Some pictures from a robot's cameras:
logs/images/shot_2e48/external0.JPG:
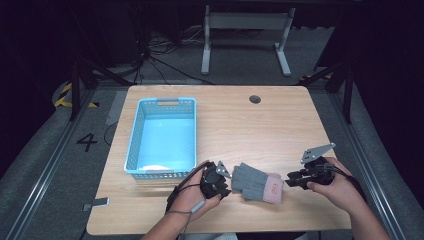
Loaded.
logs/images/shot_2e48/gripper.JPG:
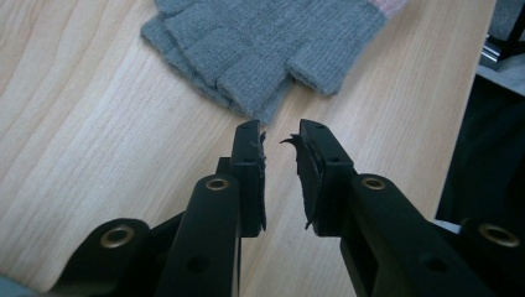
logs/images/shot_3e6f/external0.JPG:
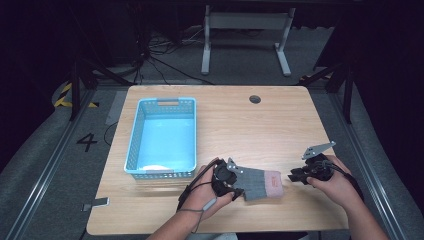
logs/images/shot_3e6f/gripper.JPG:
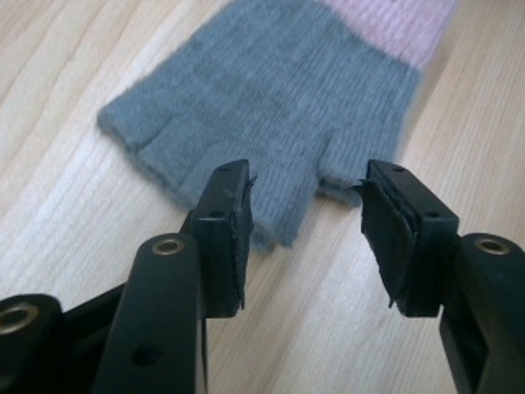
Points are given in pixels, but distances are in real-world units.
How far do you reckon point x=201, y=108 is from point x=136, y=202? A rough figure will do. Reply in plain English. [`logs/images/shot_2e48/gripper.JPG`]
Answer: Going straight from point x=201, y=108 to point x=136, y=202 covers 60 millimetres.
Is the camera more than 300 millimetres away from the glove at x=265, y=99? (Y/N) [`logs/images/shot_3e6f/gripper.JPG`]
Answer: N
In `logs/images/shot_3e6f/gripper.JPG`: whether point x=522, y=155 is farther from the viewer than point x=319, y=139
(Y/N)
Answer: Y
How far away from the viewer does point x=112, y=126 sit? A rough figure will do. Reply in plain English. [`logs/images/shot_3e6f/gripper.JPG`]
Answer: The z-distance from the camera to point x=112, y=126 is 157 millimetres.
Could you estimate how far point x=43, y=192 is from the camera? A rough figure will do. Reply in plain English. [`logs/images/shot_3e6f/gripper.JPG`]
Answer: In camera coordinates, point x=43, y=192 has a depth of 151 millimetres.
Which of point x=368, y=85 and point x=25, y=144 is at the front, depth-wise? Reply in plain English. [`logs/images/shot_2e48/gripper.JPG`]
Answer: Looking at point x=368, y=85 and point x=25, y=144, what sits nearer the lens is point x=25, y=144.
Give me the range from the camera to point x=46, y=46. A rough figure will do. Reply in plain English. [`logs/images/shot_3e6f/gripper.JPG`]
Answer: Along the camera's viewing axis, point x=46, y=46 is 171 millimetres out.
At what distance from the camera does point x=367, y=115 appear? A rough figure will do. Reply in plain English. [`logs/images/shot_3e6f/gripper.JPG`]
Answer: The depth of point x=367, y=115 is 161 millimetres.
